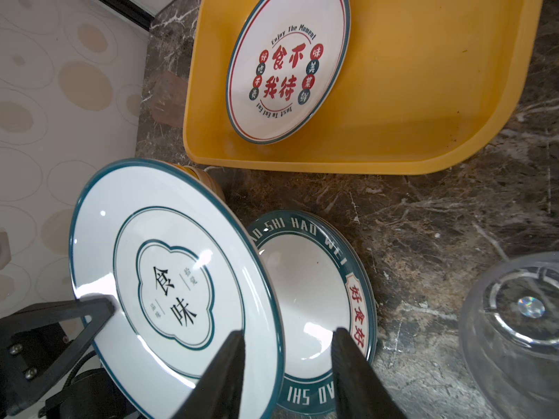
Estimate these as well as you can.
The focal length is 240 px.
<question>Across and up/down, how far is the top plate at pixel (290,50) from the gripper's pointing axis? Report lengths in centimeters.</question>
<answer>right: 0.5 centimeters, up: 12.1 centimeters</answer>
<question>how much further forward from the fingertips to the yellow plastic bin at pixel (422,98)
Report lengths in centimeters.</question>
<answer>17.3 centimeters</answer>
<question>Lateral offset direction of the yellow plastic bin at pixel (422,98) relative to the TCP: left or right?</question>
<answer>right</answer>
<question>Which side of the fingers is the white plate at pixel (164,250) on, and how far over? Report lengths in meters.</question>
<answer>left: 0.091 meters</answer>
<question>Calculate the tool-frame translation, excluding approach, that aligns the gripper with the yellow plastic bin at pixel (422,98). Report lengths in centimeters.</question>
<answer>right: 12.6 centimeters, up: 7.5 centimeters</answer>
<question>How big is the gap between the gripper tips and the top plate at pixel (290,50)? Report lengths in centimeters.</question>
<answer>31.1 centimeters</answer>
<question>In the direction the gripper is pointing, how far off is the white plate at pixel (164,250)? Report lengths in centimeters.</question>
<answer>8.2 centimeters</answer>
